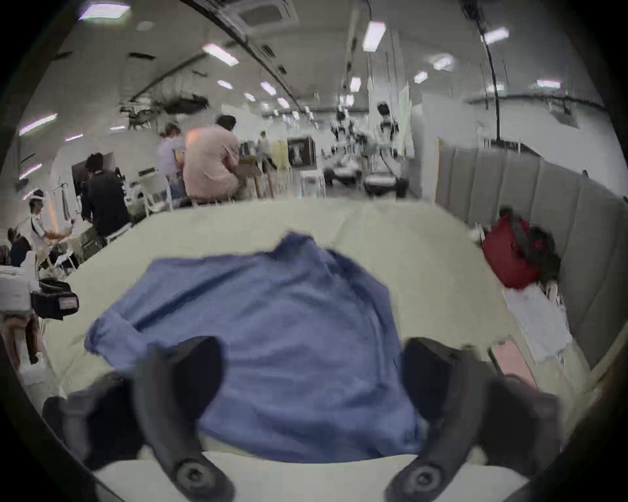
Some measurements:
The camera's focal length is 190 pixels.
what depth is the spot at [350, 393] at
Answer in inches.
approx. 7.5 in

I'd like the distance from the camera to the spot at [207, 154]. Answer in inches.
approx. 45.8 in

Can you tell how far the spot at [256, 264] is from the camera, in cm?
approx. 43.6 cm

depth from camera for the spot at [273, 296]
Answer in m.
approx. 0.347 m

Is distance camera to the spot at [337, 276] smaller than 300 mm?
no

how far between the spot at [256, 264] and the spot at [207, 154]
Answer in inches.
approx. 49.8 in

